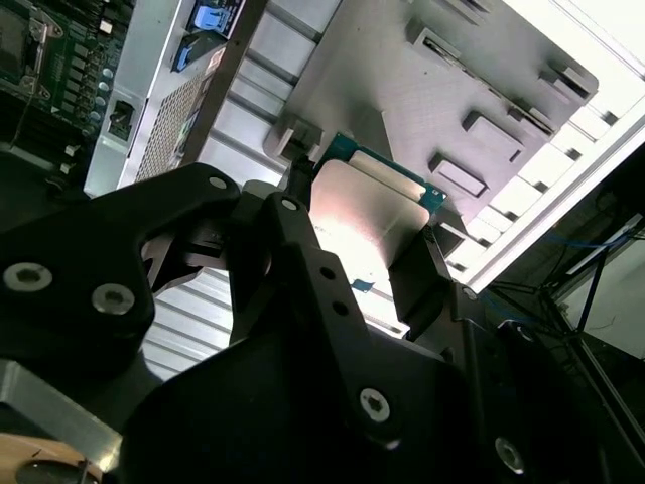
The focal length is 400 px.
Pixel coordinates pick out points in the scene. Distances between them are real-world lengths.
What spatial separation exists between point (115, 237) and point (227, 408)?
42 mm

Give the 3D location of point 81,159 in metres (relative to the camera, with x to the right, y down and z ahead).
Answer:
(-0.218, -0.072, 0.359)

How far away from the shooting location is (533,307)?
1.43 metres

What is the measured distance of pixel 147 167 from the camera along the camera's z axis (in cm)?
25.6

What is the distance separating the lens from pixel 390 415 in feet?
0.22

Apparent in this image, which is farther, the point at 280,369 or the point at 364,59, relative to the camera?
the point at 364,59

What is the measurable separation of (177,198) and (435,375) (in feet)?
0.24

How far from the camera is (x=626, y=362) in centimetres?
159.9

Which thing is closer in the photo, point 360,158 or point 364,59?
point 360,158

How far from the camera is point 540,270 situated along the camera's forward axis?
143.3 cm

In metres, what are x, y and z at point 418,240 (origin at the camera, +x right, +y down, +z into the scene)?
(0.038, 0.001, 0.157)

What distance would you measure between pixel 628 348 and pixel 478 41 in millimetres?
1706

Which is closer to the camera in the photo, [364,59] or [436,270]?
[436,270]

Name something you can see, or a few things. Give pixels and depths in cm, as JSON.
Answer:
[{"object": "cpu", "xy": [368, 218], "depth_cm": 15.7}, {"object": "tray", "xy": [403, 91], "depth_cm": 33.7}]

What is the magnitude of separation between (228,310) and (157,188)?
441 millimetres

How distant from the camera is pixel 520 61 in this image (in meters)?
0.32

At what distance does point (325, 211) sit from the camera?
0.15 metres

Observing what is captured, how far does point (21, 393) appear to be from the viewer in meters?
0.06
